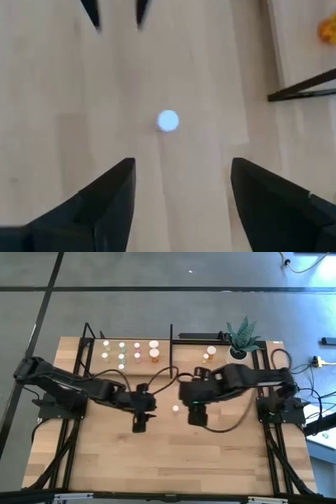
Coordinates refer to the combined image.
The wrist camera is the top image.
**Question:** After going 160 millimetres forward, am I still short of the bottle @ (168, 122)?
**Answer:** Yes.

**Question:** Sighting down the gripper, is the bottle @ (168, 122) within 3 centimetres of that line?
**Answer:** No.

